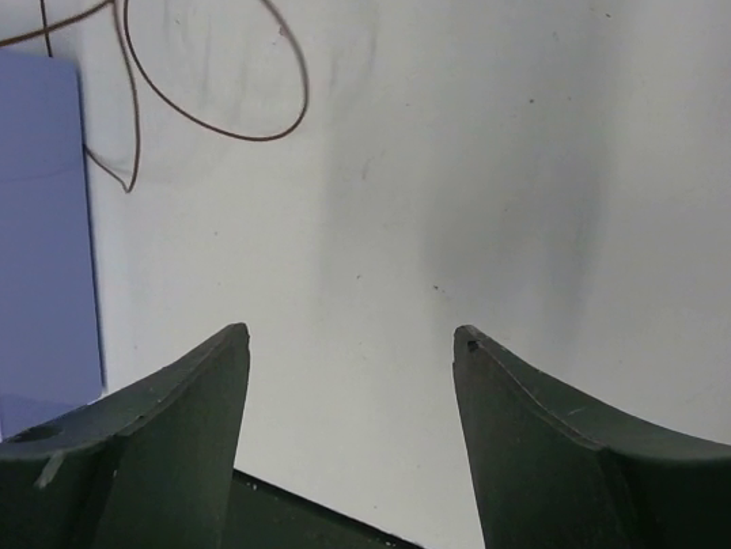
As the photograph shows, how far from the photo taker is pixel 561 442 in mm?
74

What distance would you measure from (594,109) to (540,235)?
5.2 cm

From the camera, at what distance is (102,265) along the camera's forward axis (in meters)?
0.345

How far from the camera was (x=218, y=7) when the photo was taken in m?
0.274

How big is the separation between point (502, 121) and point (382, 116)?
0.054 m

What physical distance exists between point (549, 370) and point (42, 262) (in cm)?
29.0

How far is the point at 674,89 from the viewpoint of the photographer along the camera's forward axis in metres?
0.192

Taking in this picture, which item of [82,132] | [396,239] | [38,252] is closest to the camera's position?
[396,239]

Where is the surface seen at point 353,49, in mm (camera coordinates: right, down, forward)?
(-5, -103, 244)

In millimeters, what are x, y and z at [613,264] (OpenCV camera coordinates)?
(97, -4, 209)

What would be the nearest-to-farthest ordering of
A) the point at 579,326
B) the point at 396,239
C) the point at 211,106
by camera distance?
the point at 579,326 < the point at 396,239 < the point at 211,106

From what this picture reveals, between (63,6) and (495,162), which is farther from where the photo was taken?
(63,6)

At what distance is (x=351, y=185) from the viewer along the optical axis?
0.837ft

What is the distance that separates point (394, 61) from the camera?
236 mm

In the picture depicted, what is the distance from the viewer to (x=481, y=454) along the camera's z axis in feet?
0.393

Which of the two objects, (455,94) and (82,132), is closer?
(455,94)

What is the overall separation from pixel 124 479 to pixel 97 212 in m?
0.311

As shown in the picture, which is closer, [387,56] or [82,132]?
[387,56]

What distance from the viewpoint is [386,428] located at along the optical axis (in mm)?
268

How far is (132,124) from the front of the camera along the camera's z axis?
314 millimetres

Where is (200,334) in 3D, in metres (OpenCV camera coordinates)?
(-0.099, 0.036, 0.316)

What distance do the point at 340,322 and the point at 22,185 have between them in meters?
0.201

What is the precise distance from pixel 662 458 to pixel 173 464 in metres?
0.073
